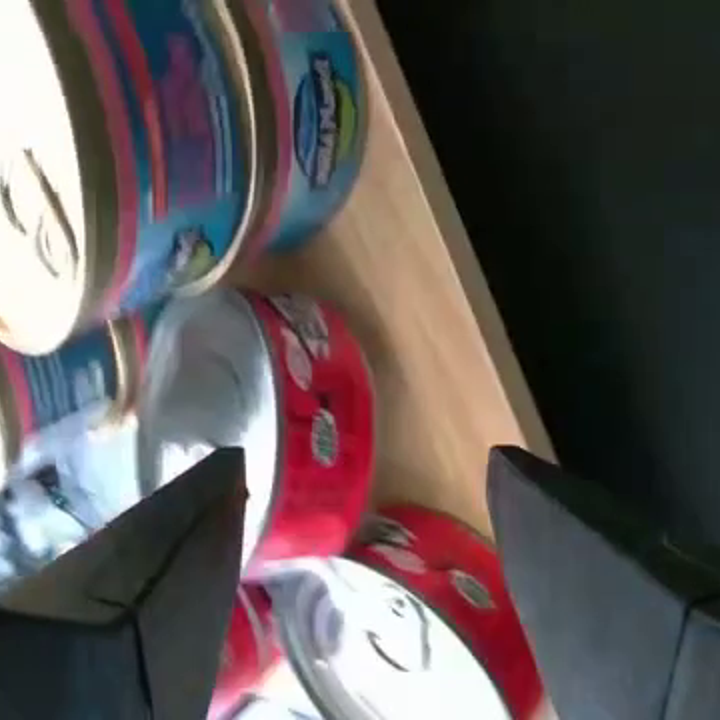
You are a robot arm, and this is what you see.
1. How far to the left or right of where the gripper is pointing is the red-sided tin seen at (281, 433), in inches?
left by 0.7 in
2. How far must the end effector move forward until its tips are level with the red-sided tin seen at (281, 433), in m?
approximately 0.046 m
